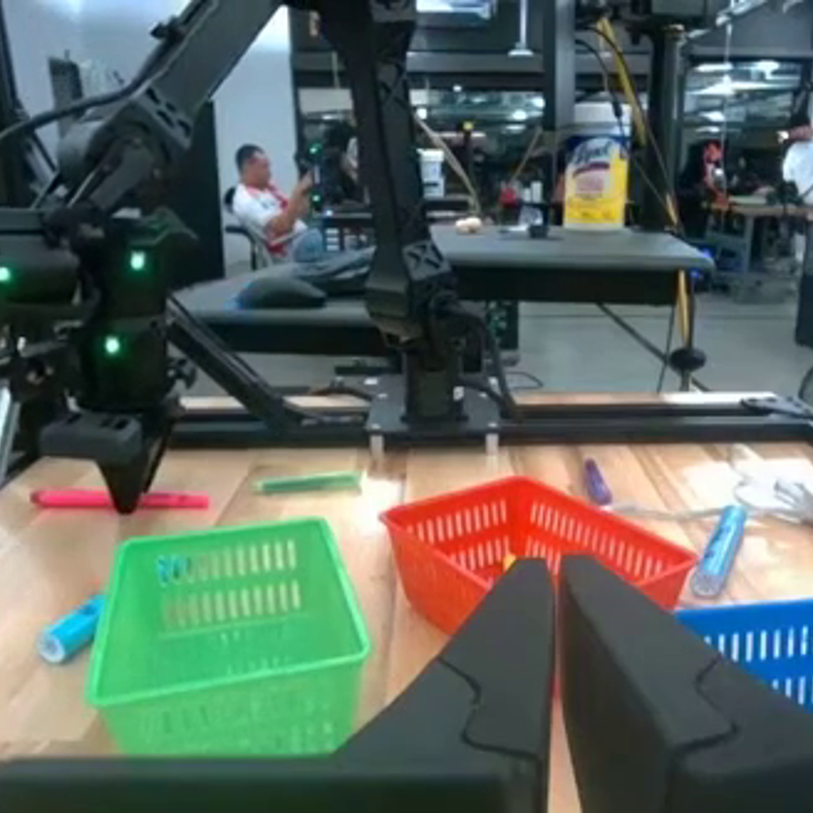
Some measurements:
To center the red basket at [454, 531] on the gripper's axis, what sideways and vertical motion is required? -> 2.5 cm to the left, then 16.6 cm down
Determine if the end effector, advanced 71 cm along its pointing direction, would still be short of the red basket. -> no
